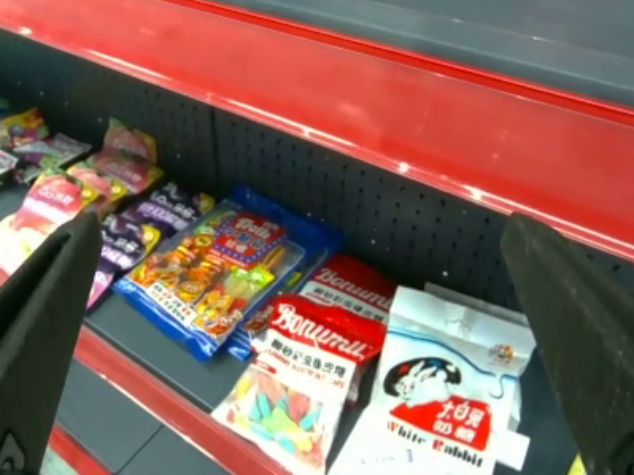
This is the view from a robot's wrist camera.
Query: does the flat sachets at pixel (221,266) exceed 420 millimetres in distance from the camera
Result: Yes
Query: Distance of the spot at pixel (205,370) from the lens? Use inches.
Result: Looks like 21.9 inches.
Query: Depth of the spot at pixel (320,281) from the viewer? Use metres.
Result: Estimated at 0.653 metres.
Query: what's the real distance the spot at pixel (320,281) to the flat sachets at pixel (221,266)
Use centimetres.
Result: Just about 12.4 centimetres.
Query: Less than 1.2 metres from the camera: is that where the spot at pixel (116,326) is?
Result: Yes
